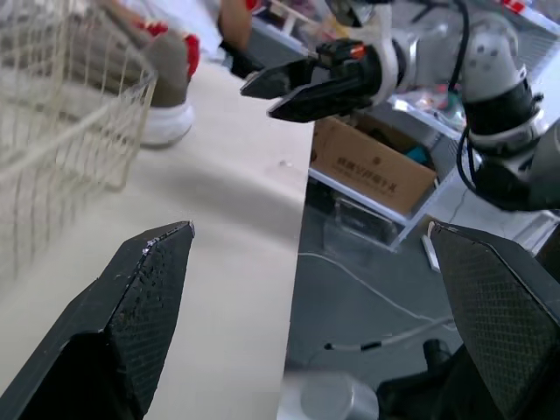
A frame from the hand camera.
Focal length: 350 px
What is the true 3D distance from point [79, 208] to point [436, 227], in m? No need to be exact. approx. 0.26 m
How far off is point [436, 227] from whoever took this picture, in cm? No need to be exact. approx. 10 cm
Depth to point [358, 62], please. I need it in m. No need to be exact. approx. 0.30 m
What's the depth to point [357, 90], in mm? approx. 306 mm
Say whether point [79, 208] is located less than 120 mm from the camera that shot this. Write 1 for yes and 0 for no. 0
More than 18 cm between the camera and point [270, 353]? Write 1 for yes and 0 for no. 1
